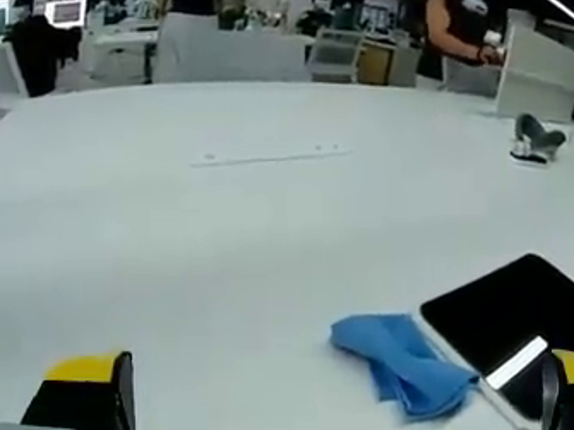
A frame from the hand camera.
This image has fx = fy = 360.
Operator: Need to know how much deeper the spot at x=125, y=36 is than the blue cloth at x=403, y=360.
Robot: Close to 2012 millimeters.
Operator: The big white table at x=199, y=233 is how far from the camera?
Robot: 413 millimeters or so.
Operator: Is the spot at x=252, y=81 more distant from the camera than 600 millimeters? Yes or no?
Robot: yes
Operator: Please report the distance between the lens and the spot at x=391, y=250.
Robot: The depth is 406 millimeters.
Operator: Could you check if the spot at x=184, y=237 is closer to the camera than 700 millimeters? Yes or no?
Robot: yes
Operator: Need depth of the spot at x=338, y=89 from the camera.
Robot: The spot at x=338, y=89 sits about 1206 millimeters away.
